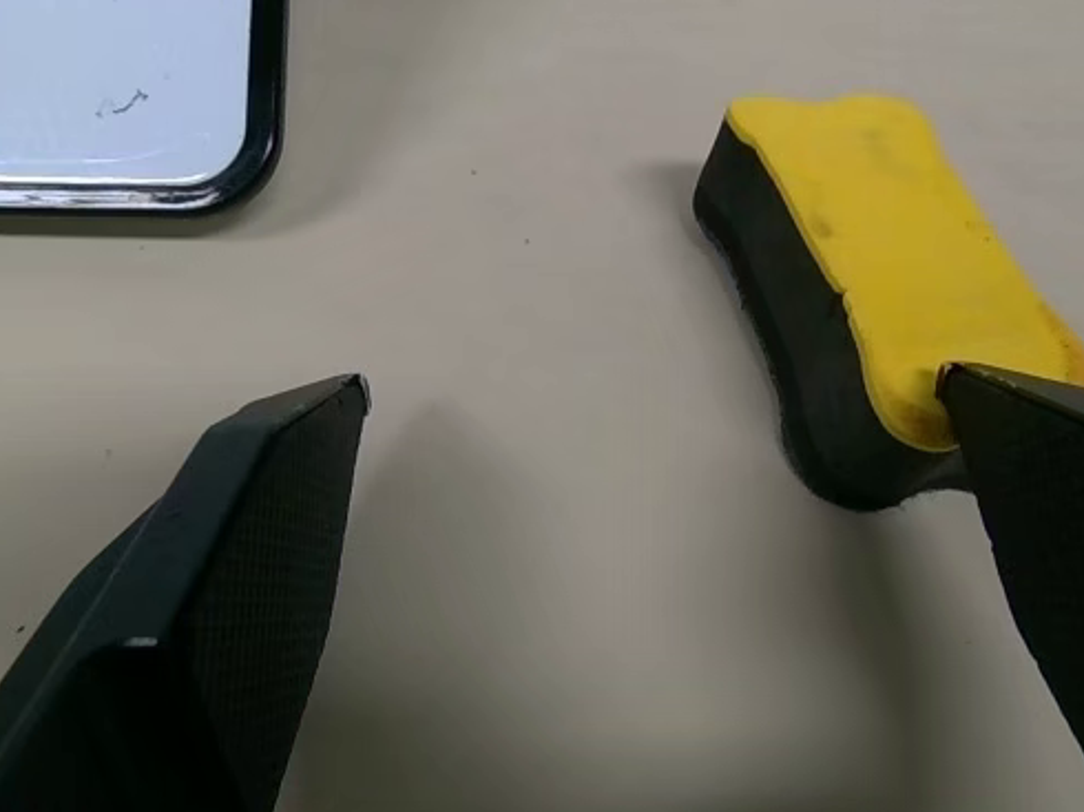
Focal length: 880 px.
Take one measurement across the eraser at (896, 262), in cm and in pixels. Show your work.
Real size ≈ 3.8 cm
Edges: (764, 355), (978, 206)
Size in pixels = √((978 − 764)² + (355 − 206)²) = 261 px
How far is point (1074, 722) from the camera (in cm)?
7.6
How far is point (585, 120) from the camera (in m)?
0.163
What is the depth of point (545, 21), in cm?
18.1
